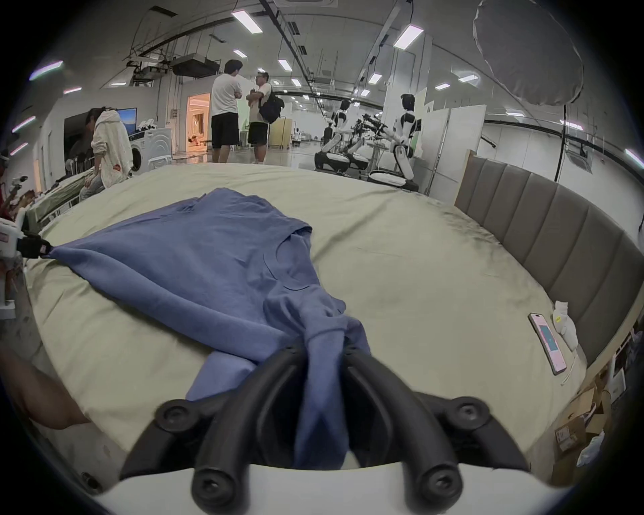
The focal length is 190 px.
The depth gap between the spot at pixel column 185, row 354 and the farther spot at pixel column 377, row 309 is 9.2 cm.
The depth gap between the spot at pixel column 232, row 214 and the farther spot at pixel column 321, row 169 is 341.8 cm.
The depth gap between the spot at pixel column 431, row 157 and the farther spot at pixel column 418, row 160 is 49.2 cm.
